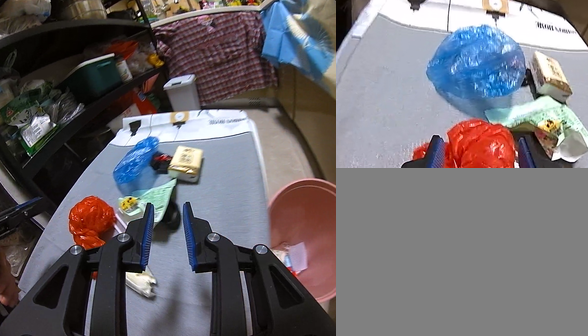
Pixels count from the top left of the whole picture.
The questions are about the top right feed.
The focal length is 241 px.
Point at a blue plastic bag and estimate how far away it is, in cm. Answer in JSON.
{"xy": [478, 65], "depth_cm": 29.0}
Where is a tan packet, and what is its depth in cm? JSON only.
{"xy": [550, 75], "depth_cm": 33.5}
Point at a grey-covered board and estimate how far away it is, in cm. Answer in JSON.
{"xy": [365, 120], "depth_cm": 23.9}
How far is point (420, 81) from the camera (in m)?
0.31
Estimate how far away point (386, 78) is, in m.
0.29
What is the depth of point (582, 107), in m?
0.35
